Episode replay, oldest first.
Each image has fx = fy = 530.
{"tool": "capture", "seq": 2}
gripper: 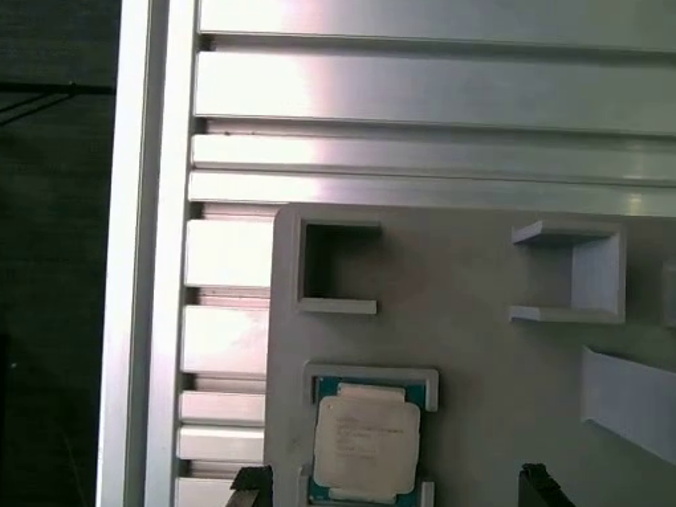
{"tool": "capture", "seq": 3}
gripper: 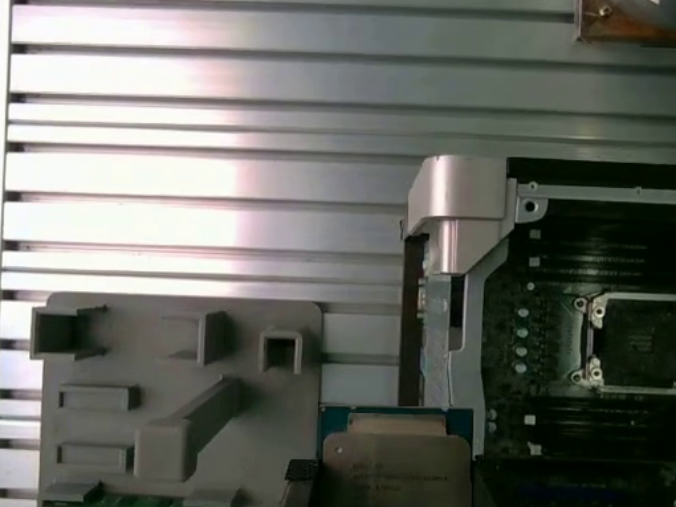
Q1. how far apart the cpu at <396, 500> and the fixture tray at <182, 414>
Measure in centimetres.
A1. approx 18.8 centimeters

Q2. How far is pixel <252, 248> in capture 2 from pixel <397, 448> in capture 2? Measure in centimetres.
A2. Close to 11.1 centimeters.

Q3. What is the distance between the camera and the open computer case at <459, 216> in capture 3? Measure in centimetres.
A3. Somewhere near 24.4 centimeters.

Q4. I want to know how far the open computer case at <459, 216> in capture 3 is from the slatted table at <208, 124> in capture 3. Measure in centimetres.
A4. 26.0 centimeters

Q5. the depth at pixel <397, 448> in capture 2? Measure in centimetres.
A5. Pixel <397, 448> in capture 2 sits about 21.5 centimeters away.

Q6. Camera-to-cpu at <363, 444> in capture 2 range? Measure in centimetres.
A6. The cpu at <363, 444> in capture 2 sits about 21.6 centimeters away.

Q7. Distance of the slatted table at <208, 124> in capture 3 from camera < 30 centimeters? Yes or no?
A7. no

